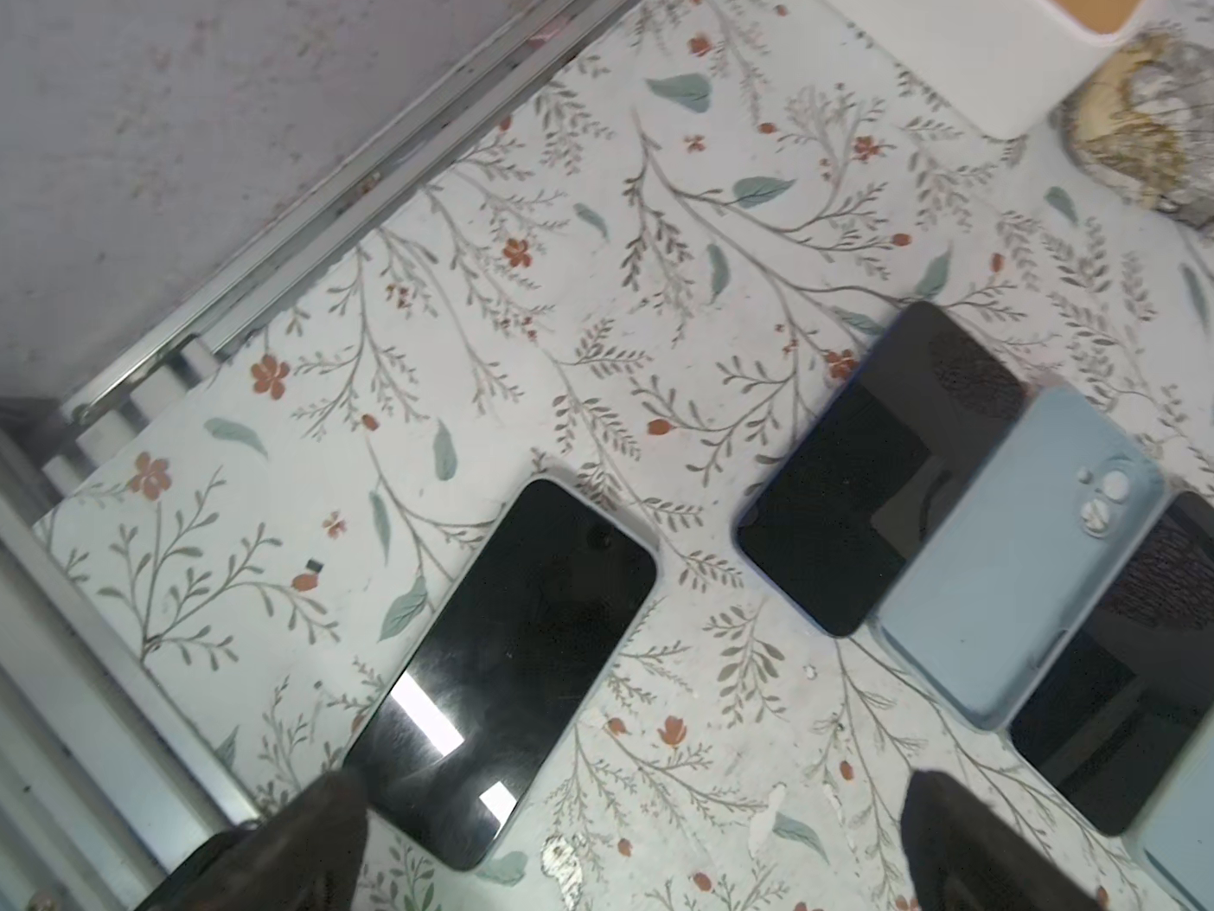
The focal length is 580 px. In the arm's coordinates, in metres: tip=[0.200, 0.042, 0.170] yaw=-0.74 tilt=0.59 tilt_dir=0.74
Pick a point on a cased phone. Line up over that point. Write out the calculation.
Cased phone: pixel (1008, 575)
Going straight down, the gripper lands at: (605, 647)
Gap right in the image ≈ 0.189 m
Gap up in the image ≈ 0.026 m
Image right, in the arm's axes = (cos(yaw), sin(yaw)) = (cos(-0.74), sin(-0.74)) = (0.738, -0.674)
Image up, in the arm's axes = (-sin(yaw), cos(yaw)) = (0.674, 0.738)
Move = gap right × image right + gap up × image up = 0.189 × (0.738, -0.674) + 0.026 × (0.674, 0.738) = (0.157, -0.108) m
New position = tip + move = (0.200, 0.042) + (0.157, -0.108) = (0.357, -0.066) m
Length of the move = √(0.157² + (-0.108)²) = 0.191 m
Lined up to begin with (within 0.02 m)? 0.191 ≥ 0.02, so no
